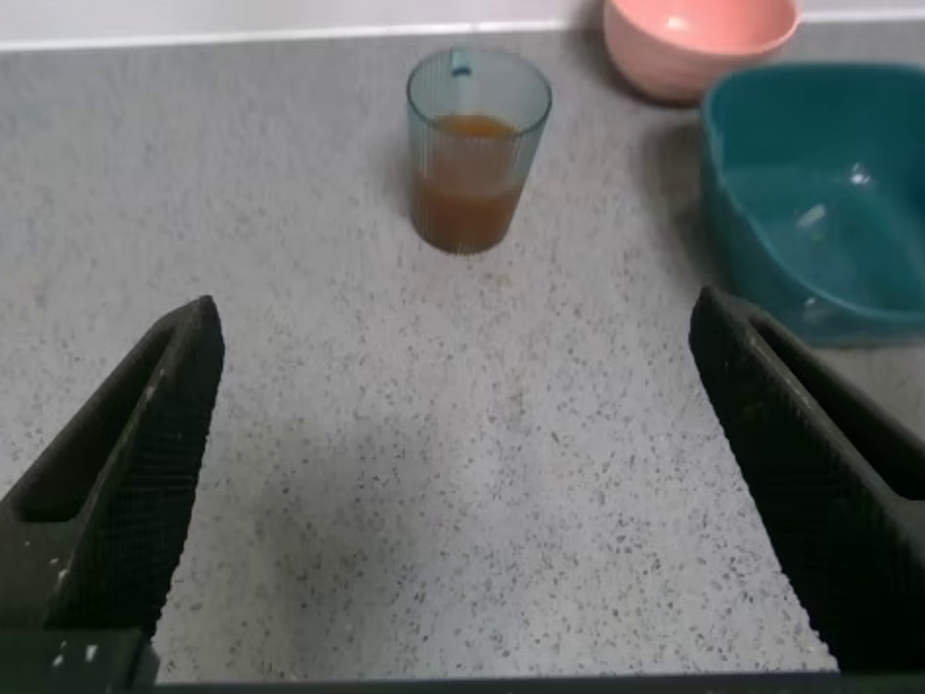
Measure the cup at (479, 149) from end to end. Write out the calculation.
Physical size ≈ 12.8 cm
Endpoints: (479, 47), (479, 253)
Apparent size = 253 - 47 = 206 px
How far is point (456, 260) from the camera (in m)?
0.43
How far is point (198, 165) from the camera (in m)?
0.47
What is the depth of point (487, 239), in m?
0.43
